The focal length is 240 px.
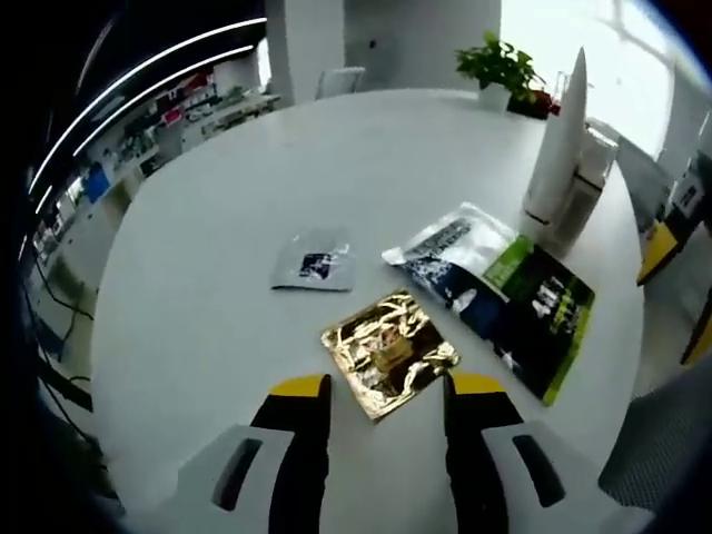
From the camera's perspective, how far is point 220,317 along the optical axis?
0.479 feet

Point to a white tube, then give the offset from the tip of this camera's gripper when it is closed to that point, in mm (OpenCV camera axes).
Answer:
(559, 139), offset (128, -145, -16)

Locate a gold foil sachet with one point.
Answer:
(391, 353)

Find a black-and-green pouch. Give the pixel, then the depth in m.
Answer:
[506,292], 0.151 m

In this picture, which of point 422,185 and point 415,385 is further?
point 422,185

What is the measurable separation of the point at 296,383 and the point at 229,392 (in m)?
0.068

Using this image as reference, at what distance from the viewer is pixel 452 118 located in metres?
0.496

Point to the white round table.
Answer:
[200,289]

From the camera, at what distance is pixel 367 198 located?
232 millimetres

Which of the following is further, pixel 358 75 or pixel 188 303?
pixel 358 75

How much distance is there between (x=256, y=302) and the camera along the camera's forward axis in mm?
155

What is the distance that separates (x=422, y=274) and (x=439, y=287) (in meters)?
0.016

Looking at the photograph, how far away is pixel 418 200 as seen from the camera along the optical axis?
22.8cm

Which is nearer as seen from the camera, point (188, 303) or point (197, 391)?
point (197, 391)

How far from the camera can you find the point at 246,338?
13.7 cm

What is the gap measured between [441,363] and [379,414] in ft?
0.149

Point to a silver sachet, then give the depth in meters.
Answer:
[315,260], 0.178 meters

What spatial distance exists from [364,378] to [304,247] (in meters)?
0.117

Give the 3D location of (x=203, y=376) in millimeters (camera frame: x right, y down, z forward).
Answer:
(-120, 70, 116)

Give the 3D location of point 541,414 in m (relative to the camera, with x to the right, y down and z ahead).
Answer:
(0.097, 0.084, 0.098)

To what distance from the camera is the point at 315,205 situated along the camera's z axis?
0.751ft

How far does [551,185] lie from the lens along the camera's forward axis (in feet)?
0.444
